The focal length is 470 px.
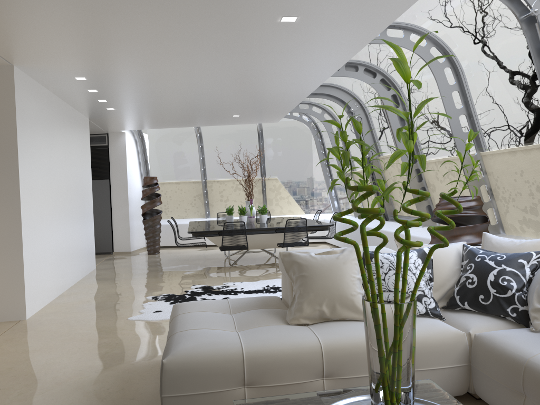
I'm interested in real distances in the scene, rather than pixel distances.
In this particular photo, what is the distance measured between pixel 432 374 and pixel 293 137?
934 centimetres

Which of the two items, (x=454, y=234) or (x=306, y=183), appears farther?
(x=306, y=183)

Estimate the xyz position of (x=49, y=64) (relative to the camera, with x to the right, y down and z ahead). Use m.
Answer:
(-2.50, -1.57, 5.30)

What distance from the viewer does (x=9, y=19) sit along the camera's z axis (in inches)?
156

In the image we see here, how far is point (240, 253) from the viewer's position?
34.2 ft

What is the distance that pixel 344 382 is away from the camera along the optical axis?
8.91ft

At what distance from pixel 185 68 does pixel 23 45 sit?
69.8 inches

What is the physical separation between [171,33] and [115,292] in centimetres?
387

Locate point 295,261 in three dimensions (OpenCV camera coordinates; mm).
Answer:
(177, 416, 3307)

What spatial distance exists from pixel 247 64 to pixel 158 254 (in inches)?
250

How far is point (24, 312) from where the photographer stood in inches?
211

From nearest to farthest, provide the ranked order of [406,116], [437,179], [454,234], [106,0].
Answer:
[406,116] → [106,0] → [454,234] → [437,179]

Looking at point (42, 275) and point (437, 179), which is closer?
point (42, 275)

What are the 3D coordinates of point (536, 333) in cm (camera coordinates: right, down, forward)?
(152, 75, 267)

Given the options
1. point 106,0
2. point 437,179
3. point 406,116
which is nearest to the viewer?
point 406,116

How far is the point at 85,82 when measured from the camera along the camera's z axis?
6175 millimetres

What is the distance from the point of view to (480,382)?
9.03 ft

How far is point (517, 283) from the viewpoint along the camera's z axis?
9.85 ft

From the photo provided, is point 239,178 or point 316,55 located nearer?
point 316,55

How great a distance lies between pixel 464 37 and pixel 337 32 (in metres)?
1.59

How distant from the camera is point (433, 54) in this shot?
5.81 metres

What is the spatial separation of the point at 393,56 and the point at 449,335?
459 centimetres

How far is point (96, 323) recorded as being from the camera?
16.7ft
